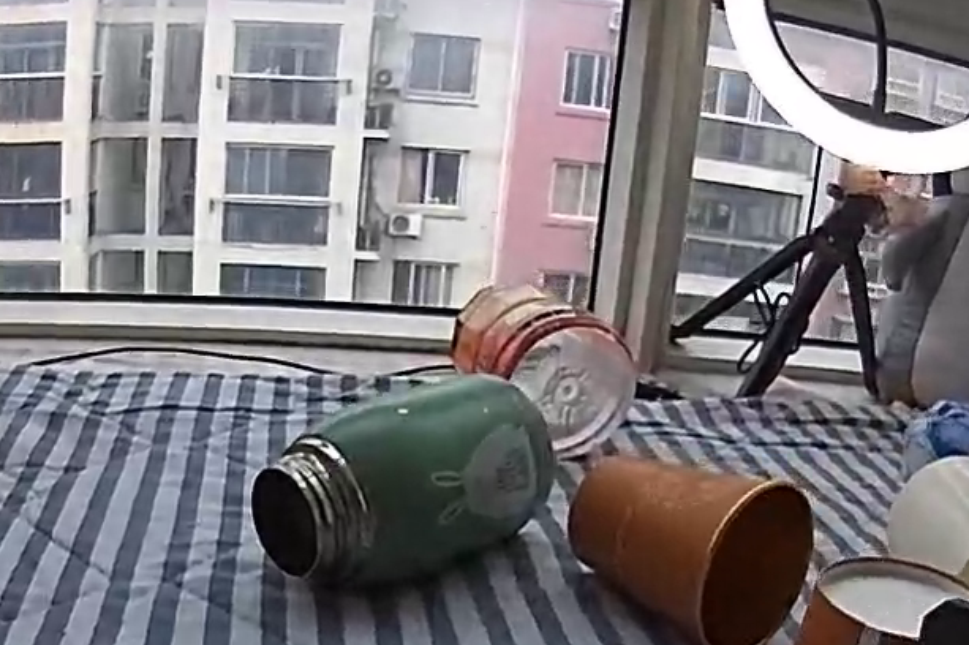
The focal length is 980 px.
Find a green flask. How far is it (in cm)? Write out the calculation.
Pixel: (426, 471)
Edges: (266, 550), (543, 418)
Size in pixels = sqrt((543 - 266)^2 + (550 - 418)^2) = 307 px
True size ≈ 13.4 cm
Distance = focal length * true size / size in pixels = 980 * 13.4 / 307 = 42.8 cm
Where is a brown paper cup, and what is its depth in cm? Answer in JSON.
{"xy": [707, 550], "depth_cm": 35.0}
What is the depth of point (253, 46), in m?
0.710
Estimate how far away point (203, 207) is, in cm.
75.8
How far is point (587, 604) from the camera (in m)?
0.409
